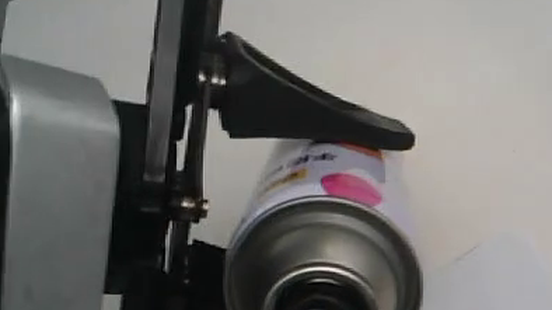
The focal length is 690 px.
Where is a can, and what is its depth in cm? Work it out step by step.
Location: (320, 257)
Edges: (227, 260), (416, 260)
Size in the image = 416 - 227 = 189 px
True size ~ 5.4 cm
Depth = focal length * true size / size in the image = 690 * 5.4 / 189 = 19.7 cm
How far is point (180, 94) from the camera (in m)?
0.216
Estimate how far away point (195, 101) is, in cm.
22.0
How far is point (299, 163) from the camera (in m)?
0.219
